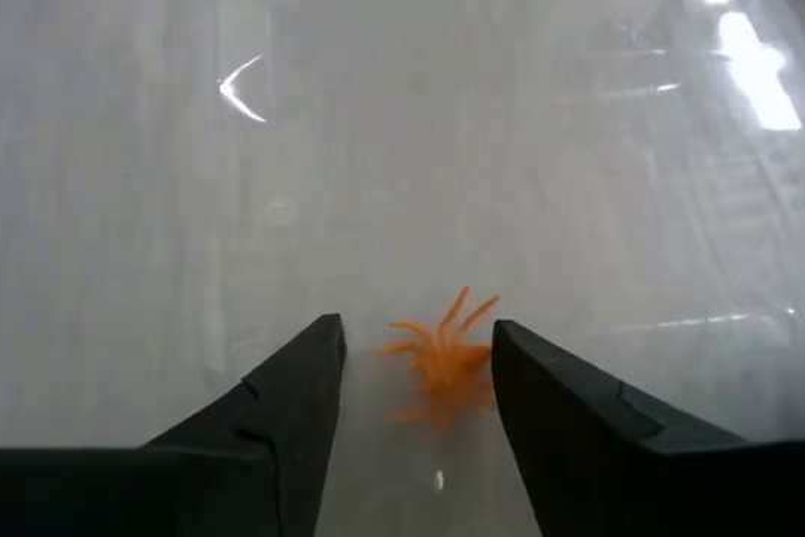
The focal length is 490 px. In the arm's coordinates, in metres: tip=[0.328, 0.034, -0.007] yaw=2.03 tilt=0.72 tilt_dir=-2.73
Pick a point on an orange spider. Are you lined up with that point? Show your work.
Orange spider: pixel (453, 388)
Where the gripper would land if lowered straight down: (425, 352)
Offset right in the picture ≈ 0.007 m
Offset up in the picture ≈ -0.009 m
Picture right, in the arm's axes = (cos(yaw), sin(yaw)) = (cos(2.03), sin(2.03)) = (-0.443, 0.896)
Picture up, in the arm's axes = (-sin(yaw), cos(yaw)) = (-0.896, -0.443)
Move = offset right * picture right + offset up * picture up = 0.007 * (-0.443, 0.896) + (-0.009) * (-0.896, -0.443) = (0.005, 0.010) m
New position = tip + move = (0.328, 0.034) + (0.005, 0.010) = (0.333, 0.044) m
Distance to move = sqrt(0.005^2 + 0.010^2) = 0.011 m
Lined up (within 0.02 m)? 0.011 < 0.02, so yes
